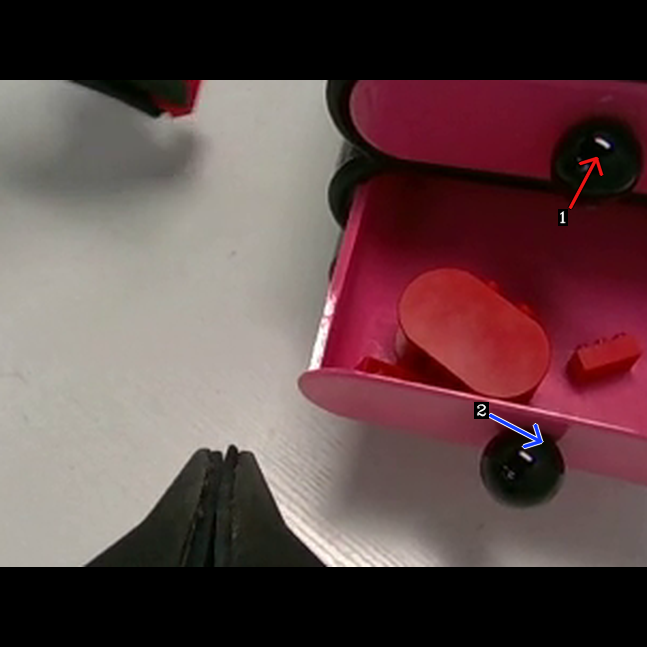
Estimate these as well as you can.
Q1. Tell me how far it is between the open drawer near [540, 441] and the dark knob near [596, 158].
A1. 10.1 centimetres

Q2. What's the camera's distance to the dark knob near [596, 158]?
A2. 28.3 centimetres

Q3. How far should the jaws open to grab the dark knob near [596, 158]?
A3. 2.8 centimetres

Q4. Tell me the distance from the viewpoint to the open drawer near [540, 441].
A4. 30.5 centimetres

